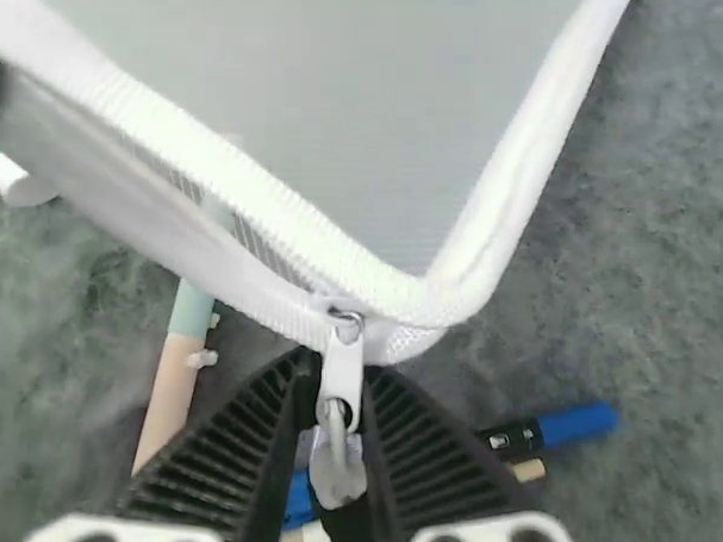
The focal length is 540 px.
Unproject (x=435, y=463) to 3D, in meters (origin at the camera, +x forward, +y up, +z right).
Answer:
(0.090, -0.033, 0.012)

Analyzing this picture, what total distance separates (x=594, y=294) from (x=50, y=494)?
189 mm

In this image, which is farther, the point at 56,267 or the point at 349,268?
the point at 56,267

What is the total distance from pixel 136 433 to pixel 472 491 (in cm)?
12.7

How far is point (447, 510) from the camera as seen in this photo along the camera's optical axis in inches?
3.18

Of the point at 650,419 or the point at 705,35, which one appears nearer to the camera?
the point at 650,419

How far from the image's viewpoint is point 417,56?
0.18 metres

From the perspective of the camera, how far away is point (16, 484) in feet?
0.56

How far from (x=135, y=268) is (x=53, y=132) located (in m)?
0.09

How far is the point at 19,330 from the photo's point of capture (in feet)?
0.58

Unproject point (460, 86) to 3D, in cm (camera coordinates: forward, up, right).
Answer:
(17.9, 6.1, 3.3)

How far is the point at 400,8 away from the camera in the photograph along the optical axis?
0.19m

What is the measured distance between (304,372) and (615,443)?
118mm

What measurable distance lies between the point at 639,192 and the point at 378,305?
5.40 inches

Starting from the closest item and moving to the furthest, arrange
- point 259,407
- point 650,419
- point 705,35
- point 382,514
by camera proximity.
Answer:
1. point 382,514
2. point 259,407
3. point 650,419
4. point 705,35

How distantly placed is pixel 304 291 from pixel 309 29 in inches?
4.58

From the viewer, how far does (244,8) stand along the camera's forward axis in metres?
0.19

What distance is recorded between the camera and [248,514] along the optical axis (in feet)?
0.27

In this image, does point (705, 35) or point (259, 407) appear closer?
point (259, 407)

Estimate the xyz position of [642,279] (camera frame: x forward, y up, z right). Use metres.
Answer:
(0.186, -0.003, 0.098)

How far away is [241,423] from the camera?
0.325 ft

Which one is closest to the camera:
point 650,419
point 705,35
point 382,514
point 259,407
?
point 382,514

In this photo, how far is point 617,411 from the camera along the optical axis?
0.18m
